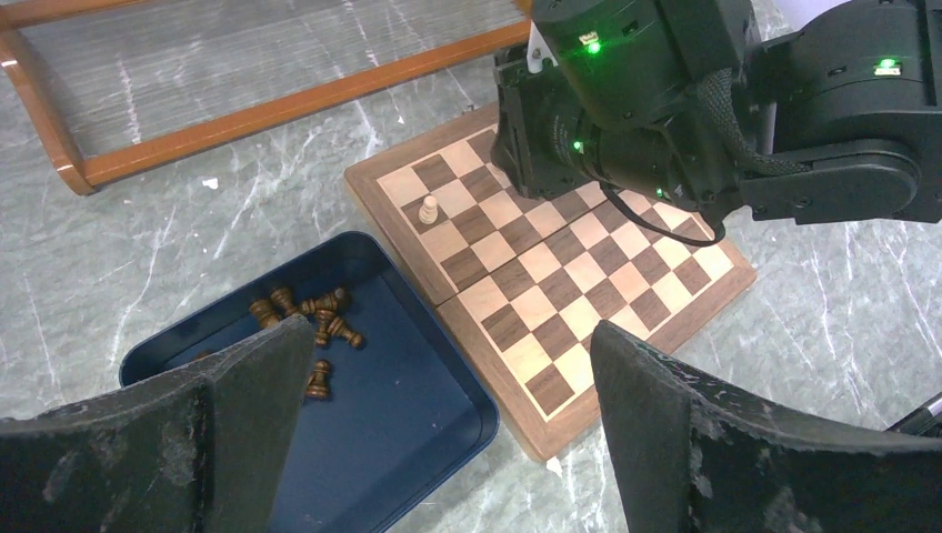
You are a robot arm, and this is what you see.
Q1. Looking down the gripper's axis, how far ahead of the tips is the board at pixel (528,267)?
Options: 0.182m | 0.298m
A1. 0.182m

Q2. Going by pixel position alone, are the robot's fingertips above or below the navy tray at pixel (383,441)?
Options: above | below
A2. above

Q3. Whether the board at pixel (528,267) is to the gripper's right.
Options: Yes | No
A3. Yes

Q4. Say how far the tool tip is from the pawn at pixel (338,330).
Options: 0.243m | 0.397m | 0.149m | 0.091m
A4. 0.243m

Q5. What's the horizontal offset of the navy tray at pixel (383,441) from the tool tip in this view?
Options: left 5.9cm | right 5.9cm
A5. left 5.9cm

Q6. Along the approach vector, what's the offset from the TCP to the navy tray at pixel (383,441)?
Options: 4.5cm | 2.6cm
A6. 4.5cm

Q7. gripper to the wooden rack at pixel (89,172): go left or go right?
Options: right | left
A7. left

